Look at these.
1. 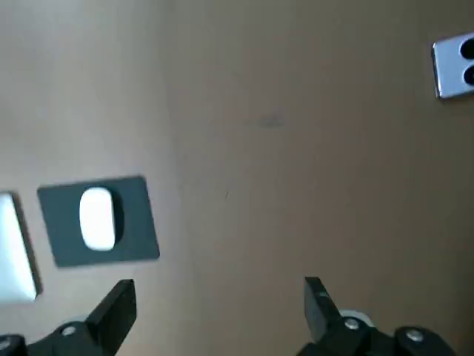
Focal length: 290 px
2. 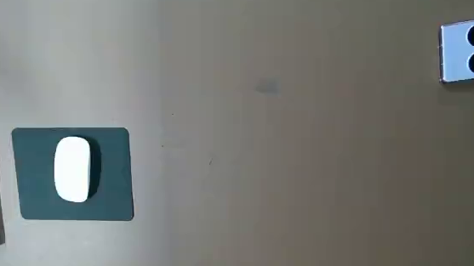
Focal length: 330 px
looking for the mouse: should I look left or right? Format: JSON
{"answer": "left"}
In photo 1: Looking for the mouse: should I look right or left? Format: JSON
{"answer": "left"}
